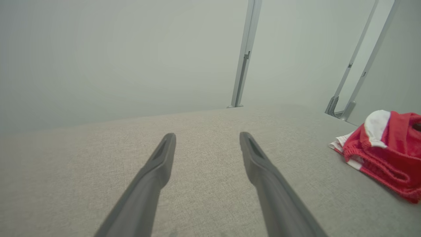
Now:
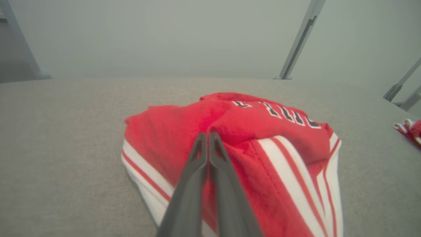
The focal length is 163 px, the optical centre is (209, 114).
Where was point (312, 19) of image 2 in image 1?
[247, 54]
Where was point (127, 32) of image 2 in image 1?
[66, 80]
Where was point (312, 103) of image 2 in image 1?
[251, 126]
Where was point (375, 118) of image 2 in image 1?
[309, 131]
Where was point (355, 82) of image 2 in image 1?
[298, 101]
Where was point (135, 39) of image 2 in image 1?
[75, 87]
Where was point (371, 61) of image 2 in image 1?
[306, 82]
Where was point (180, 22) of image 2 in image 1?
[123, 67]
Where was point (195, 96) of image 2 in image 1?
[128, 138]
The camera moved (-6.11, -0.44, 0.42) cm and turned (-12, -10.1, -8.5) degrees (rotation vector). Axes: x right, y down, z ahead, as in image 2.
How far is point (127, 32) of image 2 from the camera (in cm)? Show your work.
Same point in image 1: (66, 80)
Lens distortion: too large to triangulate
Depth: about 50.0 cm
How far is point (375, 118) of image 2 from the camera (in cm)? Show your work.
Same point in image 1: (309, 131)
Lens distortion: too large to triangulate
Depth: about 33.6 cm
